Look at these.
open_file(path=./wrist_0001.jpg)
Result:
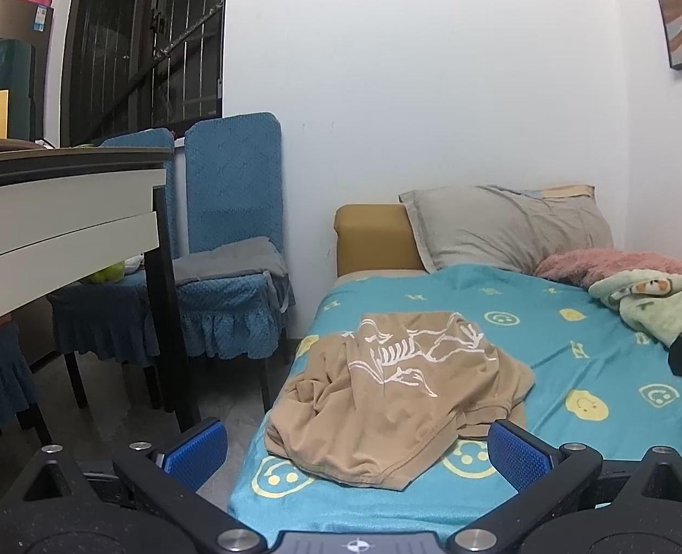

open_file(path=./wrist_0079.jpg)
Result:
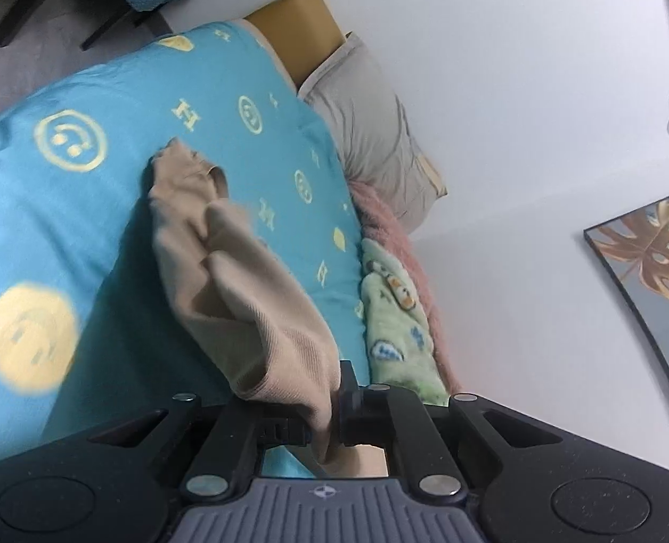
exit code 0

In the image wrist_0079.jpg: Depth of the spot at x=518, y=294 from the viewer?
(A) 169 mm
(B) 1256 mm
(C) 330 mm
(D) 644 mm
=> B
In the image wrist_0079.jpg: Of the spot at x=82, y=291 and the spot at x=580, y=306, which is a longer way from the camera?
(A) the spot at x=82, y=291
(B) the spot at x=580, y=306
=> B
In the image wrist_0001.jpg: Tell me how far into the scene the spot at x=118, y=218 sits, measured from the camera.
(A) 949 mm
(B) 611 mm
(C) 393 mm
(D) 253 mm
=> B
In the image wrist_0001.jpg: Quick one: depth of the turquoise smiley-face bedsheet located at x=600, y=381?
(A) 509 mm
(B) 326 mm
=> A
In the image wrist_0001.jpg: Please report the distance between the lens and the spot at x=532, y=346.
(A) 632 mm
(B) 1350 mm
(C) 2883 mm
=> A
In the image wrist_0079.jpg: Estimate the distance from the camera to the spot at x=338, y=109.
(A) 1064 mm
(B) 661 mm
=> A
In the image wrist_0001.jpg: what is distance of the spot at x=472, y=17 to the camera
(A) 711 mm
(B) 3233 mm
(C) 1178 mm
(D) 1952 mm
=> C
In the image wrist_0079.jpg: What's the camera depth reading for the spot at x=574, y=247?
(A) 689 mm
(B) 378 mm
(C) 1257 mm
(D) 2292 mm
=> C
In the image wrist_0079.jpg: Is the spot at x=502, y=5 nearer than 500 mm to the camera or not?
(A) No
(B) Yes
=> A
